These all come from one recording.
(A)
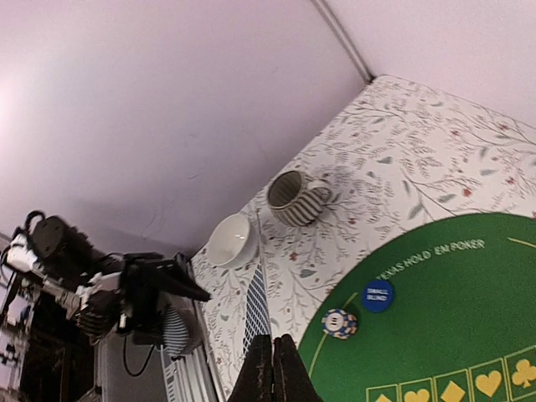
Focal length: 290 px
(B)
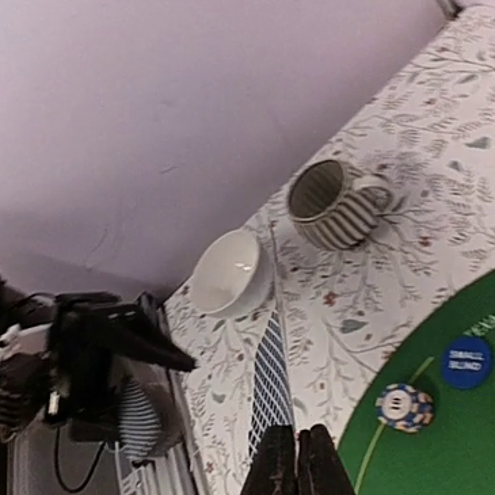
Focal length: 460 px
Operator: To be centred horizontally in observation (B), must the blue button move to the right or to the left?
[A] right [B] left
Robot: [B]
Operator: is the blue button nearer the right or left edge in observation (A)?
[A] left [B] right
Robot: [B]
